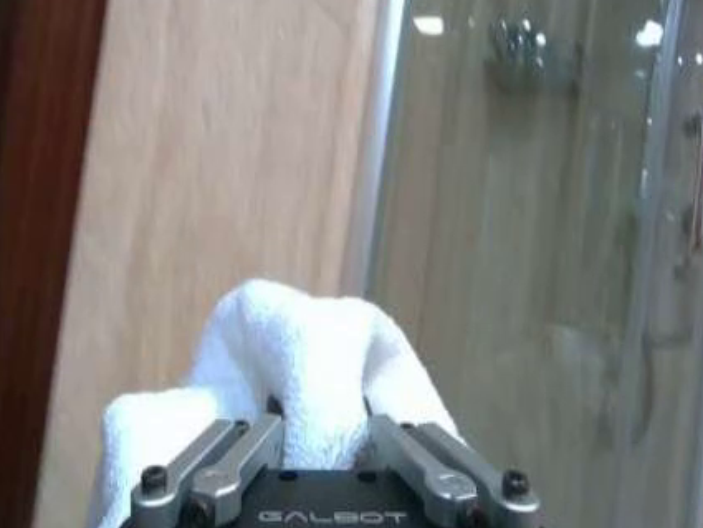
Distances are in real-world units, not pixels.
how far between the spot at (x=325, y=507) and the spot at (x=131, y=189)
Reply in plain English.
The distance is about 38.8 centimeters.
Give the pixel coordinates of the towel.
(x=306, y=364)
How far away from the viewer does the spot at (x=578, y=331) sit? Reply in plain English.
About 71.4 centimeters from the camera.
